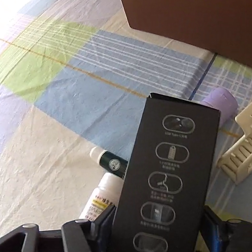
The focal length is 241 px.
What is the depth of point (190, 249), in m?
0.11
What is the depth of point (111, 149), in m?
0.23
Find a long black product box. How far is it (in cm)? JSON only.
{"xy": [170, 179], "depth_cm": 11.9}
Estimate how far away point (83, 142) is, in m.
0.24
